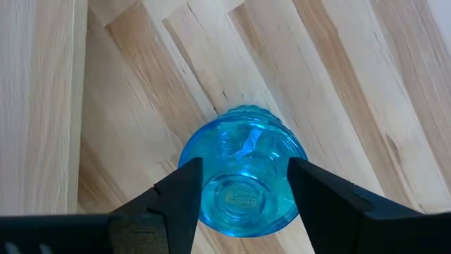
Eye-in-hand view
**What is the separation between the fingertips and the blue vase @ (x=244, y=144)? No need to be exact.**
Roughly 1 centimetre.

